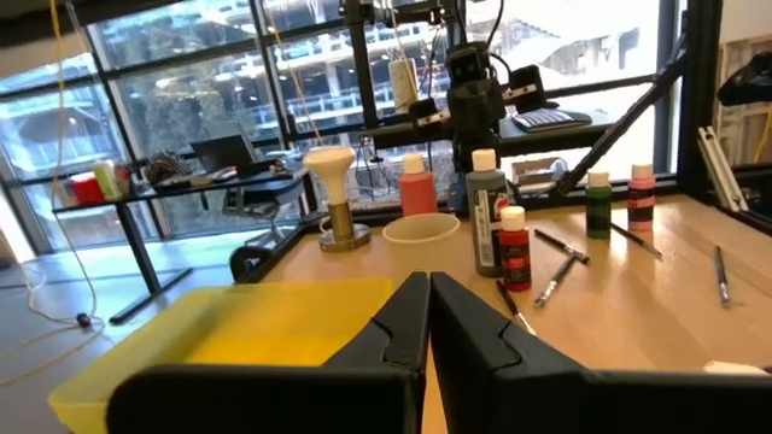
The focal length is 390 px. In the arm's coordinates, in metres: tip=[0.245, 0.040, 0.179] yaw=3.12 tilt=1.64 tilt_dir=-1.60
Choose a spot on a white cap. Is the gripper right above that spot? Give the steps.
White cap: pixel (484, 156)
Where the gripper would land: below the picture
Gap right in the picture ≈ 0.102 m
Gap up in the picture ≈ 0.386 m
Picture right, in the arm's axes = (cos(yaw), sin(yaw)) = (cos(3.12), sin(3.12)) = (-1.000, 0.022)
Picture up, in the arm's axes = (-sin(yaw), cos(yaw)) = (-0.022, -1.000)
Move = gap right × picture right + gap up × picture up = 0.102 × (-1.000, 0.022) + 0.386 × (-0.022, -1.000) = (-0.110, -0.384) m
New position = tip + move = (0.245, 0.040) + (-0.110, -0.384) = (0.135, -0.344) m
Length of the move = √((-0.110)² + (-0.384)²) = 0.399 m
Lined up (within 0.02 m)? 0.399 ≥ 0.02, so no
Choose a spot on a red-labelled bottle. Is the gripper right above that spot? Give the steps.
Red-labelled bottle: pixel (513, 234)
Where the gripper would land: below the picture
Gap right in the picture ≈ 0.114 m
Gap up in the picture ≈ 0.327 m
Picture right, in the arm's axes = (cos(yaw), sin(yaw)) = (cos(3.12), sin(3.12)) = (-1.000, 0.022)
Picture up, in the arm's axes = (-sin(yaw), cos(yaw)) = (-0.022, -1.000)
Move = gap right × picture right + gap up × picture up = 0.114 × (-1.000, 0.022) + 0.327 × (-0.022, -1.000) = (-0.121, -0.324) m
New position = tip + move = (0.245, 0.040) + (-0.121, -0.324) = (0.124, -0.284) m
Length of the move = √((-0.121)² + (-0.324)²) = 0.346 m
Lined up (within 0.02 m)? 0.346 ≥ 0.02, so no
